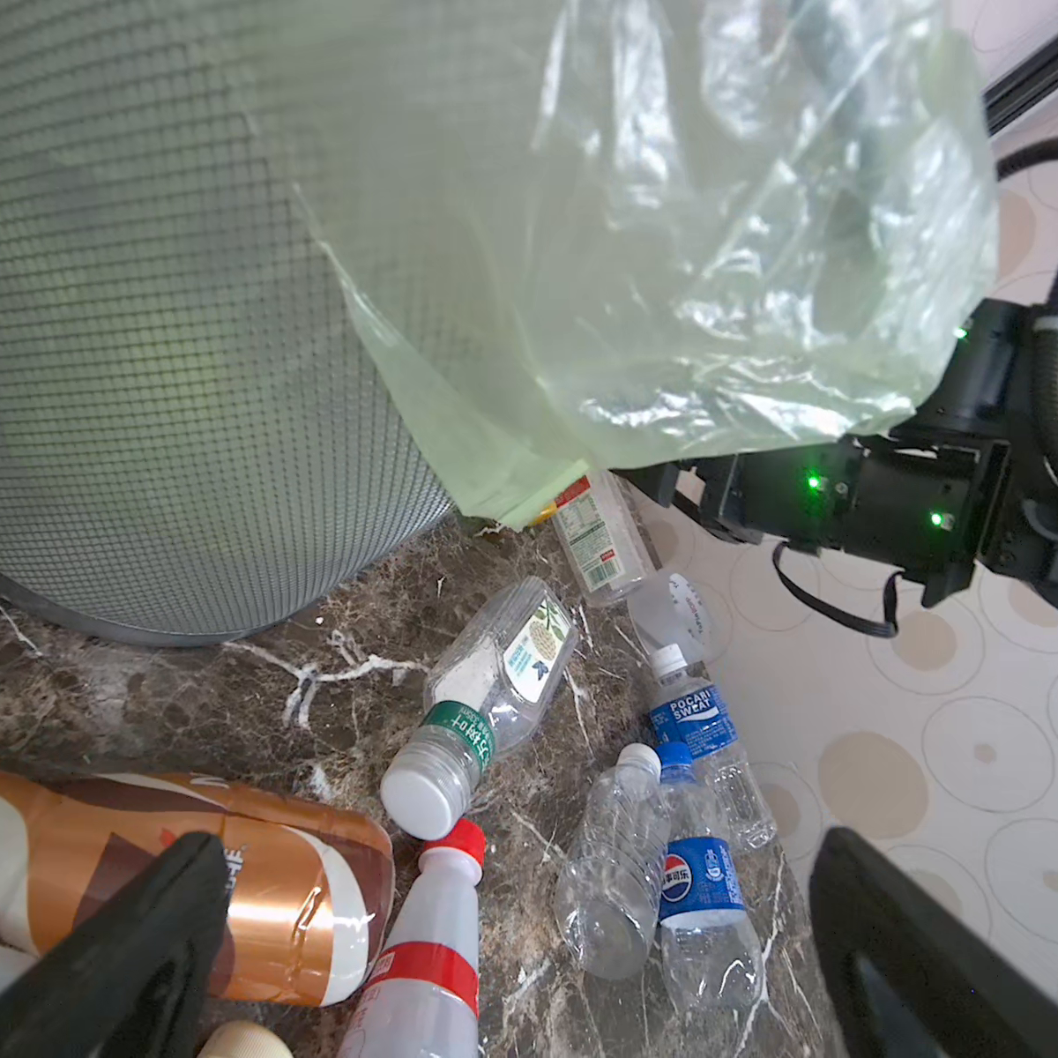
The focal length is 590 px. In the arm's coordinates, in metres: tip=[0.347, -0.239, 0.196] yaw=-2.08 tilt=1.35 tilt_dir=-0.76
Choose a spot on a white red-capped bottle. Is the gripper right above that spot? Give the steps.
White red-capped bottle: pixel (418, 1011)
Where the gripper would land: (72, 1013)
Gap right in the picture: about 0.101 m
Gap up in the picture: about 0.005 m
Picture right, in the arm's axes = (cos(yaw), sin(yaw)) = (cos(-2.08), sin(-2.08)) = (-0.487, -0.873)
Picture up, in the arm's axes = (-sin(yaw), cos(yaw)) = (0.873, -0.487)
Move = gap right * picture right + gap up * picture up = 0.101 * (-0.487, -0.873) + 0.005 * (0.873, -0.487) = (-0.045, -0.091) m
Goal = tip + move = (0.347, -0.239) + (-0.045, -0.091) = (0.302, -0.330) m
Length of the move = sqrt((-0.045)^2 + (-0.091)^2) = 0.102 m
Lined up (within 0.02 m)? 0.102 >= 0.02, so no
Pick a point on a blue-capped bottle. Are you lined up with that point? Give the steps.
Blue-capped bottle: pixel (711, 953)
Where the gripper would land: (72, 1013)
Gap right in the picture: about 0.338 m
Gap up in the picture: about 0.051 m
Picture right, in the arm's axes = (cos(yaw), sin(yaw)) = (cos(-2.08), sin(-2.08)) = (-0.487, -0.873)
Picture up, in the arm's axes = (-sin(yaw), cos(yaw)) = (0.873, -0.487)
Move = gap right * picture right + gap up * picture up = 0.338 * (-0.487, -0.873) + 0.051 * (0.873, -0.487) = (-0.120, -0.320) m
Goal = tip + move = (0.347, -0.239) + (-0.120, -0.320) = (0.227, -0.559) m
Length of the move = sqrt((-0.120)^2 + (-0.320)^2) = 0.342 m
Lined up (within 0.02 m)? 0.342 >= 0.02, so no
